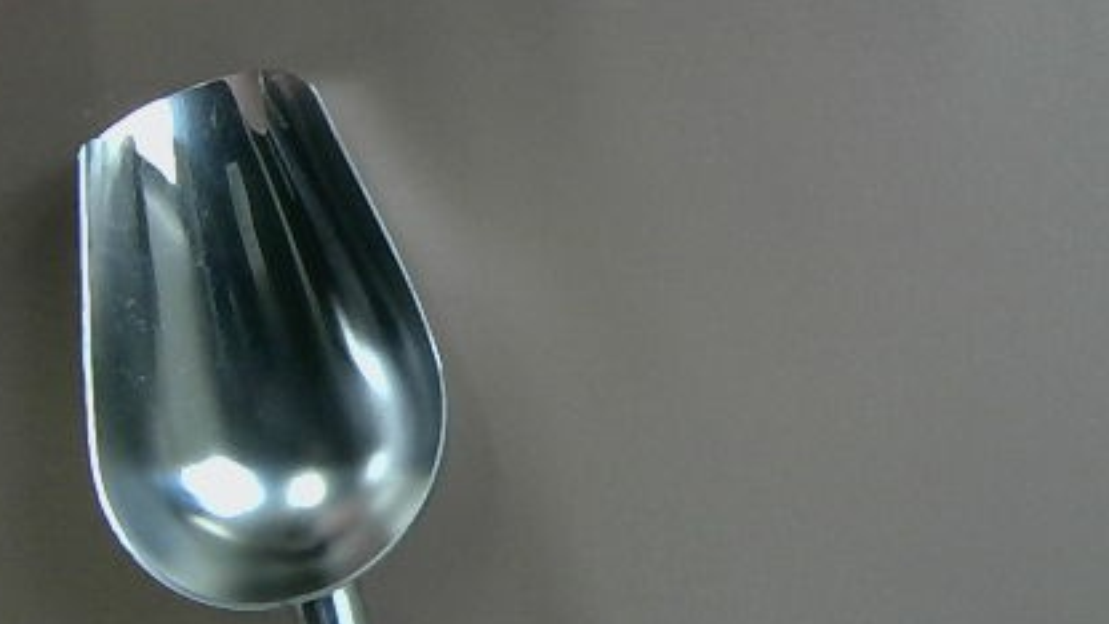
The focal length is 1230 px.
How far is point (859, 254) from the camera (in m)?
0.369
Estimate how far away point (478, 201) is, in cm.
36.8
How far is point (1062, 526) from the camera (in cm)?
37.2
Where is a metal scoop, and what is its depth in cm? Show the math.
Pixel: (262, 372)
Endpoints: (91, 453), (440, 445)
Size in the image = √((440 − 91)² + (453 − 445)²) = 349 px
True size ≈ 9.5 cm
Distance from the camera = focal length × true size ÷ size in the image = 1230 × 9.5 ÷ 349 = 33.5 cm
